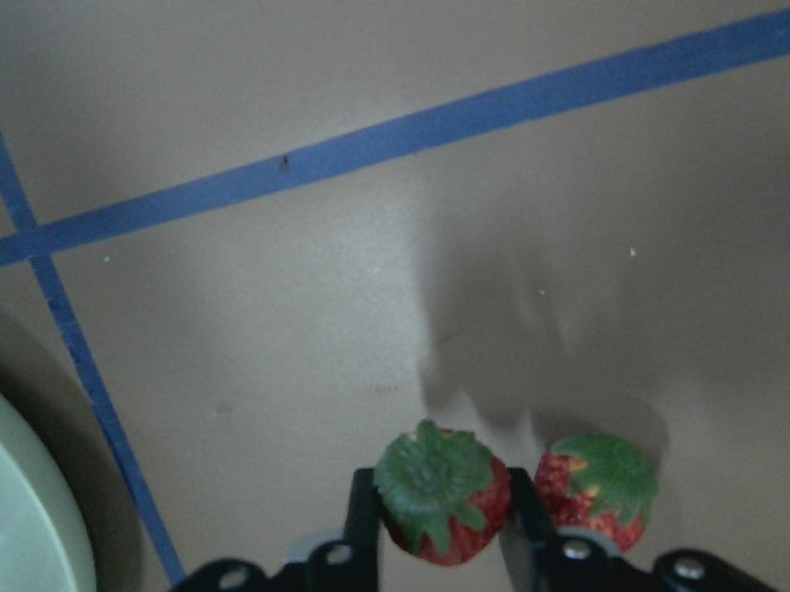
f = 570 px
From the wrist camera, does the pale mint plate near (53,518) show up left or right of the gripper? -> Left
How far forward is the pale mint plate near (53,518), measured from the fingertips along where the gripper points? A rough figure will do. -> 0.03 m
